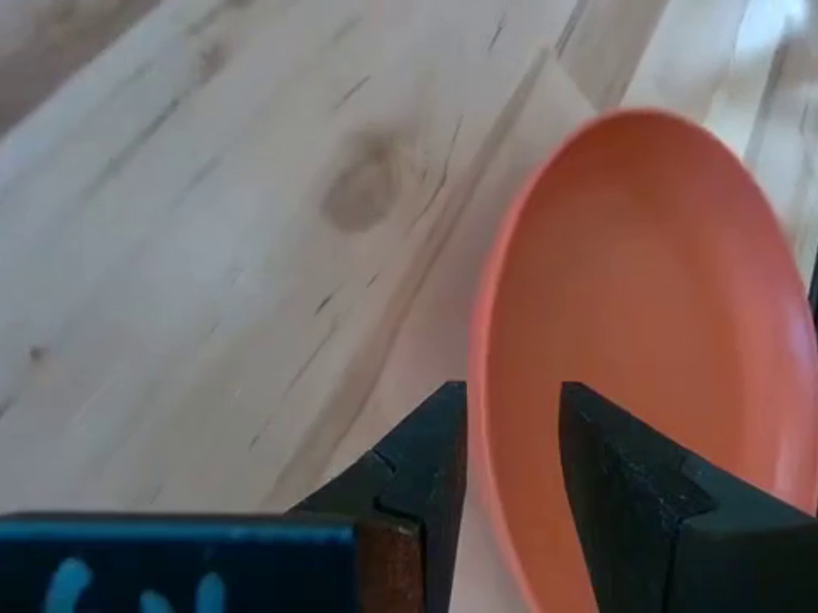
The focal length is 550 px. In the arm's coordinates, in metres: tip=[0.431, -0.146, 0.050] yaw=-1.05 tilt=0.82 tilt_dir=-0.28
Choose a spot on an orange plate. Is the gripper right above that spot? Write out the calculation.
Orange plate: at (643, 303)
Going straight down, the gripper lands at: (380, 409)
Gap right in the picture ≈ 0.113 m
Gap up in the picture ≈ 0.042 m
Picture right, in the arm's axes = (cos(yaw), sin(yaw)) = (cos(-1.05), sin(-1.05)) = (0.498, -0.867)
Picture up, in the arm's axes = (-sin(yaw), cos(yaw)) = (0.867, 0.498)
Move = gap right × picture right + gap up × picture up = 0.113 × (0.498, -0.867) + 0.042 × (0.867, 0.498) = (0.093, -0.077) m
Target = tip + move = (0.431, -0.146) + (0.093, -0.077) = (0.524, -0.223) m
Length of the move = √(0.093² + (-0.077)²) = 0.121 m
Lined up (within 0.02 m)? 0.121 ≥ 0.02, so no
